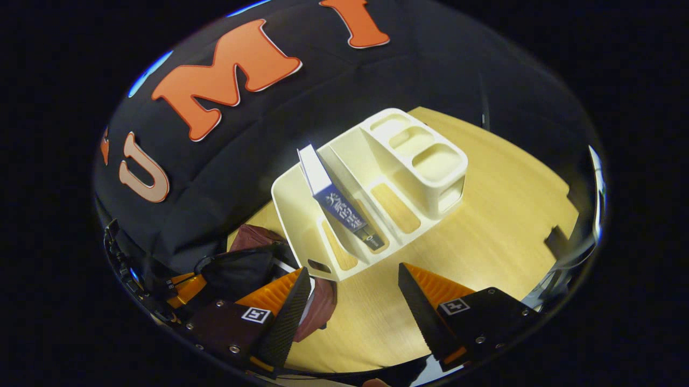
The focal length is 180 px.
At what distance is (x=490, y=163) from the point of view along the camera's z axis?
1.093ft

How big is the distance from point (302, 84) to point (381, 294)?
606mm

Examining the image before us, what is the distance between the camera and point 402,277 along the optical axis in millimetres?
129

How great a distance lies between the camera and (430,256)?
29.7 centimetres

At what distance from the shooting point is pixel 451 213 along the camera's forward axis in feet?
1.07

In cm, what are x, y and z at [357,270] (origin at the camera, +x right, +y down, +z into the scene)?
(2.7, 18.0, 34.4)

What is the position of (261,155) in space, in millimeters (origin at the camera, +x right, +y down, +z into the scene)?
(-268, -154, 494)

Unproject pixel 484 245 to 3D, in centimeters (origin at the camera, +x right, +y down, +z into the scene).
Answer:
(27.7, 10.8, 24.9)

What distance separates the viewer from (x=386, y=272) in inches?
12.59

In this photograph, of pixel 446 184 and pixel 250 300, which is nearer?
pixel 250 300

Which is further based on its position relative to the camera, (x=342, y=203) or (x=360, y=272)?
(x=360, y=272)

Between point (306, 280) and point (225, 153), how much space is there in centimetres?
49.9

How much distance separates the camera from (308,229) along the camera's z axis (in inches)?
16.39

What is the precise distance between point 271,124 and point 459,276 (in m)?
0.62

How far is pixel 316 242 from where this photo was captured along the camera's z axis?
40.1cm

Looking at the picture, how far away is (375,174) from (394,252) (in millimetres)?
228

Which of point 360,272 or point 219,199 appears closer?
point 360,272

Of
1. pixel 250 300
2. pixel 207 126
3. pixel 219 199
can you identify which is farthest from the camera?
pixel 219 199

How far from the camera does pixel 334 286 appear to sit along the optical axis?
13.17 inches

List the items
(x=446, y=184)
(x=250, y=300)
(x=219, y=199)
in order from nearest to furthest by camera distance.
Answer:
(x=250, y=300)
(x=446, y=184)
(x=219, y=199)

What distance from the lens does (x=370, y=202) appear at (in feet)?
1.39

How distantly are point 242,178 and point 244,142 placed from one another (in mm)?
155

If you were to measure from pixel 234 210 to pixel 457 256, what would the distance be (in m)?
0.74
